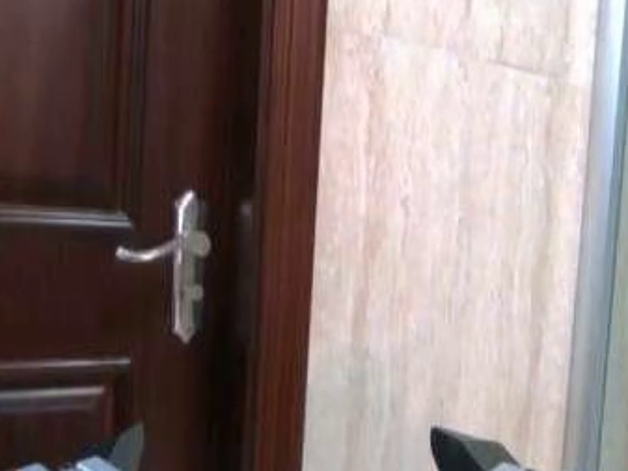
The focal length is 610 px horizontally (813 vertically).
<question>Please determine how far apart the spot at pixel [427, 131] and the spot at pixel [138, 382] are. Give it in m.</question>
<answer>About 0.461 metres</answer>
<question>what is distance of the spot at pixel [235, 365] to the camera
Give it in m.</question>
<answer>About 0.766 metres</answer>
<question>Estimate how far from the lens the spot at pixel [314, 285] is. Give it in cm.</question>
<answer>About 76.9 centimetres</answer>
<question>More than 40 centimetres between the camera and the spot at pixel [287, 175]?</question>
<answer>Yes</answer>
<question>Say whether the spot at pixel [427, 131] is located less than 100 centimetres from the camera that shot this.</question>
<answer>Yes</answer>
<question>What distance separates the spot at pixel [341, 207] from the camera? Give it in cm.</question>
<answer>About 78.4 centimetres</answer>
